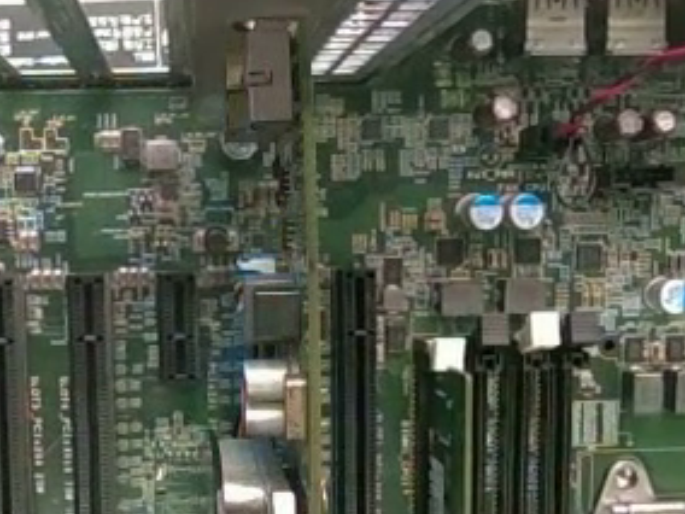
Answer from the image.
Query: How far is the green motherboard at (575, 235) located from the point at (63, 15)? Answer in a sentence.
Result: I'd say 5.3 inches.
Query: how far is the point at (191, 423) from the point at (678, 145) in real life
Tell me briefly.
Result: About 5.2 inches.
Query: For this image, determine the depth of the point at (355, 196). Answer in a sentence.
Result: It's roughly 8.9 inches from the lens.
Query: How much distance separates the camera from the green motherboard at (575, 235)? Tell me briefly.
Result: About 9.3 inches from the camera.
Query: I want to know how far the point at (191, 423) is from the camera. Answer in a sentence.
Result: The depth is 8.7 inches.
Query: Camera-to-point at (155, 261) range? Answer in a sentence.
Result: That's 8.6 inches.
